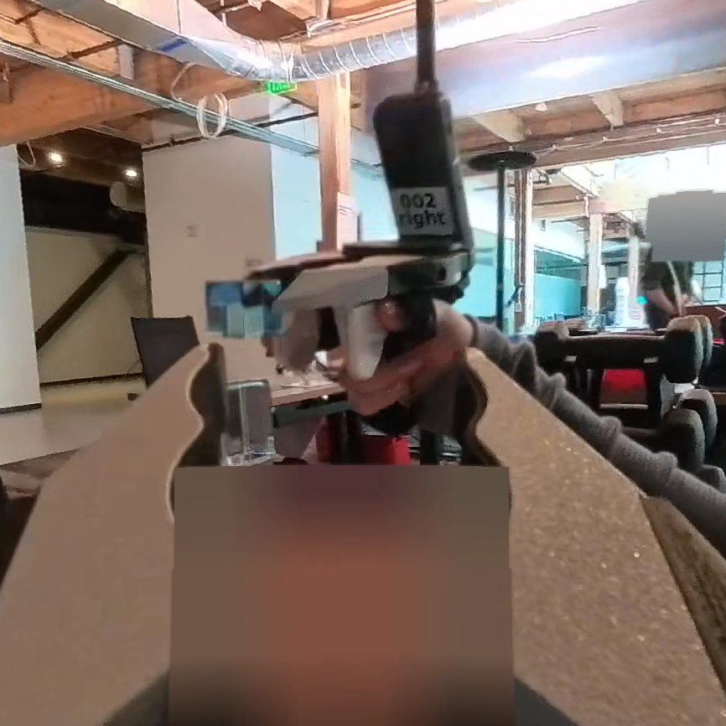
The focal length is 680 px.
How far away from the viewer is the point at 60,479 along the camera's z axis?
0.309ft

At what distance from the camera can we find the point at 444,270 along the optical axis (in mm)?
360

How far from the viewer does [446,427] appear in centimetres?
41.8

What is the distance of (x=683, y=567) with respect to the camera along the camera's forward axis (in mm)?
81

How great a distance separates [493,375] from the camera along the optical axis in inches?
4.84

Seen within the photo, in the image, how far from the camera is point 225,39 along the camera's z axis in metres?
4.398
